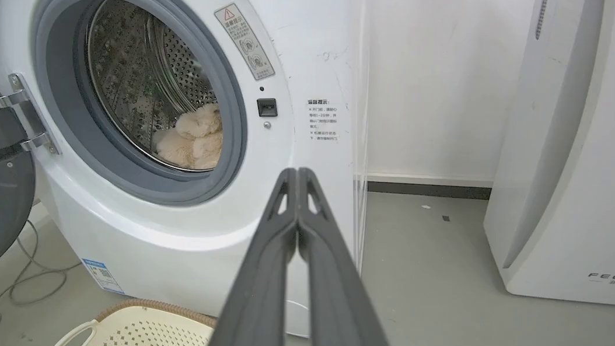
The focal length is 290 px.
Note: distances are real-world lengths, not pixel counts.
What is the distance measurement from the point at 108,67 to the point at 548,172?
799mm

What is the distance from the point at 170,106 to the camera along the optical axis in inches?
25.72

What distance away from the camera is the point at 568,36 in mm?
393

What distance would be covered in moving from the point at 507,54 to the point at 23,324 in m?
1.312

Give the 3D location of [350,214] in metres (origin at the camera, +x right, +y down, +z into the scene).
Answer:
(0.053, 0.051, 0.366)

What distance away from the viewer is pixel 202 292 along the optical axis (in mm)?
558

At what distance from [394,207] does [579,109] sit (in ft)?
1.737

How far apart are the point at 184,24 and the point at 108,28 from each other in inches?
11.18

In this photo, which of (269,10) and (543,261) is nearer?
(269,10)

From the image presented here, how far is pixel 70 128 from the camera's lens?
0.433 metres

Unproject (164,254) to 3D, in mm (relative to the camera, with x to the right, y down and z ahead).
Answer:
(-263, 150, 519)

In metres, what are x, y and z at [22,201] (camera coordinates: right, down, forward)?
(-0.484, 0.050, 0.449)

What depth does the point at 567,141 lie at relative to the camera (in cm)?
45.0

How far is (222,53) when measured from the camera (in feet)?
1.025

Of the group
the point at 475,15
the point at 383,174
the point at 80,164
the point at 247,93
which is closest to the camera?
the point at 247,93

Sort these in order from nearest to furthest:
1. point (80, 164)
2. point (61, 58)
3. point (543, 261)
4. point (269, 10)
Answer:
point (269, 10) → point (61, 58) → point (80, 164) → point (543, 261)

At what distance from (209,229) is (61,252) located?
2.390 feet

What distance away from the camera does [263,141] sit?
35.9 centimetres

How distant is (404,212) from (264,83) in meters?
0.684

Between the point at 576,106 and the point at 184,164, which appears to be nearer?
the point at 576,106

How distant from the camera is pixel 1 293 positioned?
2.374 feet

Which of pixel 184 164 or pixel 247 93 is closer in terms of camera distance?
pixel 247 93

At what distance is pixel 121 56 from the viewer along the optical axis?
52.6 centimetres
